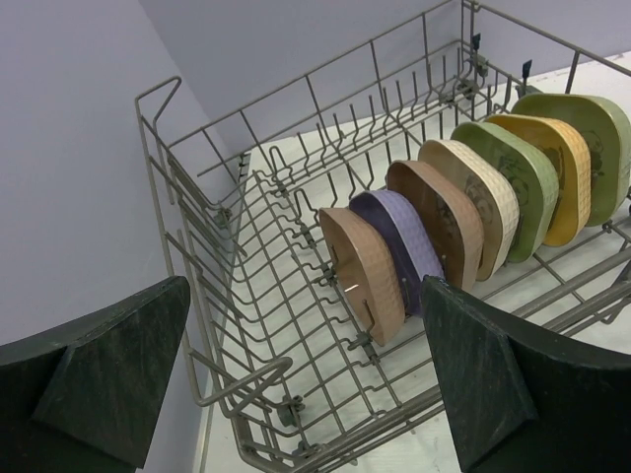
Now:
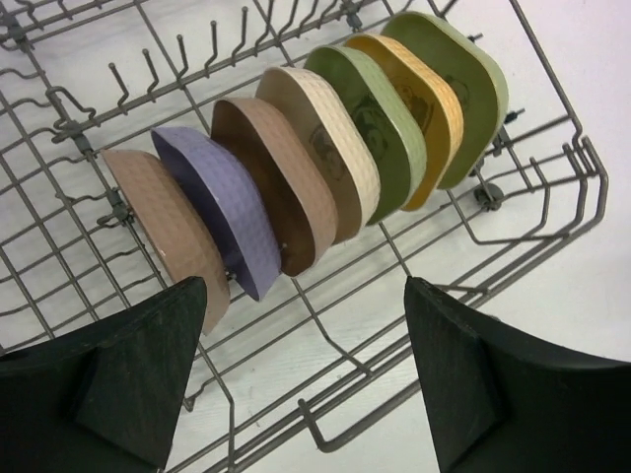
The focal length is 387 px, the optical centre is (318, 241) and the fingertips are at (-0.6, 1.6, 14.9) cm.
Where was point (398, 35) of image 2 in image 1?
[525, 112]
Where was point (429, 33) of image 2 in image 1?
[556, 104]
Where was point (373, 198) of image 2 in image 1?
[511, 209]
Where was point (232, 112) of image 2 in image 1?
[400, 170]
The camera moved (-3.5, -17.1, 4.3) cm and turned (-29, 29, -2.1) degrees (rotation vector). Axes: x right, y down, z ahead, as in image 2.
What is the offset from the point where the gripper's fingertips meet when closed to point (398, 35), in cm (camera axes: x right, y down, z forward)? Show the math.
In image 1: (525, 112)
Lens distortion: small
Without the rotation = (525, 112) rotated by (29, -29, 2.1) degrees = (348, -126)
Disparity in y = -126 - 35 = -161 px
Pixels from centre = -126 - 241 = -367 px
Depth = (focal length × move down - pixels from centre × move ahead) / disparity = (387 × (-17.1) - (-367) × 4.3) / (-161) = (-6617.7 - (-1578.1)) / (-161) = -5039.6 / (-161) = 31.3 cm
Right of the camera ≈ 6.6 cm
Down from the camera ≈ -16.8 cm
From the fingertips = (right, down, depth) - fingertips = (6.6, -16.8, 31.3) - (-0.6, 1.6, 14.9) = (7.2, -18.4, 16.4) cm
Between the fingers? no
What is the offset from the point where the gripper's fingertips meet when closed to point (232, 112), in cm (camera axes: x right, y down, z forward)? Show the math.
In image 1: (400, 170)
Lens distortion: small
Without the rotation = (400, 170) rotated by (29, -29, 2.1) degrees = (197, -86)
Disparity in y = -86 - 112 = -198 px
Pixels from centre = -86 - 241 = -327 px
Depth = (focal length × move down - pixels from centre × move ahead) / disparity = (387 × (-17.1) - (-327) × 4.3) / (-198) = (-6617.7 - (-1406.1)) / (-198) = -5211.6 / (-198) = 26.3 cm
Right of the camera = (x - centre x) × depth / focal length = (232 - 318) × 26.3 / 387 = -5.8 cm
Down from the camera = (y - centre y) × depth / focal length = (112 - 241) × 26.3 / 387 = -8.8 cm
From the fingertips = (right, down, depth) - fingertips = (-5.8, -8.8, 26.3) - (-0.6, 1.6, 14.9) = (-5.2, -10.4, 11.4) cm
Between the fingers? no
